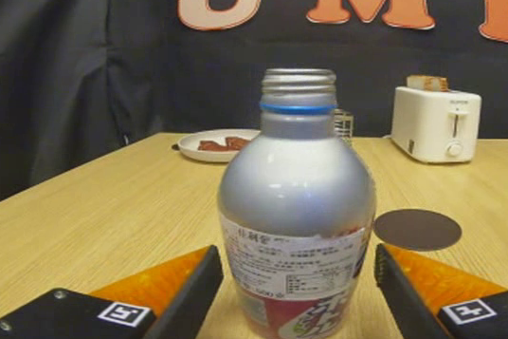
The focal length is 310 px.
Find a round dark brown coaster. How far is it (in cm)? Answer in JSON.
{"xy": [414, 229], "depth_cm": 30.4}
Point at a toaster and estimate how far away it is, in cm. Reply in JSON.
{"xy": [435, 115], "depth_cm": 49.6}
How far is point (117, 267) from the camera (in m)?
0.225
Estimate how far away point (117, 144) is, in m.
0.937
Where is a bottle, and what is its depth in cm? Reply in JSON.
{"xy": [296, 189], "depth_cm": 11.7}
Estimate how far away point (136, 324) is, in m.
0.068
